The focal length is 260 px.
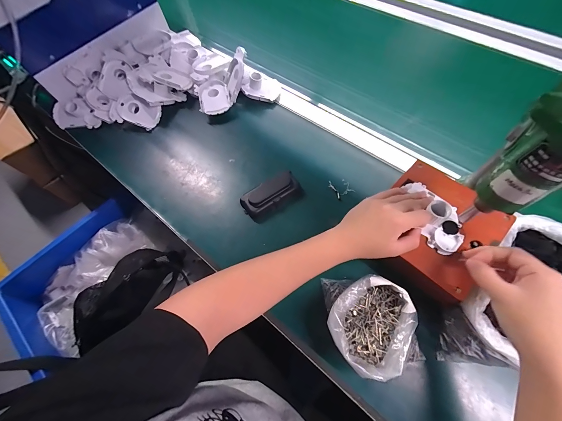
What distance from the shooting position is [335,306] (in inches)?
12.75

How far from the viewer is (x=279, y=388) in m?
0.491

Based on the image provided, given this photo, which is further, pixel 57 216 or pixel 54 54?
pixel 57 216

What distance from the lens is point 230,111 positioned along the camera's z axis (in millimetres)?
541

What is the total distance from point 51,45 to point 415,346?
79.5cm

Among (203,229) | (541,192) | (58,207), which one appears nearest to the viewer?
(541,192)

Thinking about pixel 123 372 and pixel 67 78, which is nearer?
pixel 123 372

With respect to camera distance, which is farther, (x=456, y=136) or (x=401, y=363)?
(x=456, y=136)

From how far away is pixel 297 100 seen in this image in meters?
0.569

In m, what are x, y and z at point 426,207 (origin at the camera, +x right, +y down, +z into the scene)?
(0.195, -0.004, 0.342)

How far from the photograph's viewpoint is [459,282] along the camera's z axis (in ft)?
1.034

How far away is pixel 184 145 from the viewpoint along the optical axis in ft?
1.715

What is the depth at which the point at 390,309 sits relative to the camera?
13.26 inches

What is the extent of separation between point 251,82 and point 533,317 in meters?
0.559

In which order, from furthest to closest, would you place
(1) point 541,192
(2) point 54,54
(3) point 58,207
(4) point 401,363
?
(3) point 58,207 > (2) point 54,54 > (4) point 401,363 > (1) point 541,192

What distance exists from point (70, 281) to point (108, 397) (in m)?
0.595

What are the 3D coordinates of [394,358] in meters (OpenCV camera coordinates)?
(0.133, 0.175, 0.301)

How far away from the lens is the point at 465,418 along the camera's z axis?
0.314 meters

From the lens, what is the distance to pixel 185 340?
25.8cm

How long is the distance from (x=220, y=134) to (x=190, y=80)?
0.496 ft

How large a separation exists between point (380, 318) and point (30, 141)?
126.7cm

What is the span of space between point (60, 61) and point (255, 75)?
1.274 feet

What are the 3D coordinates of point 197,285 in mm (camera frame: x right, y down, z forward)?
(-101, 92, 309)
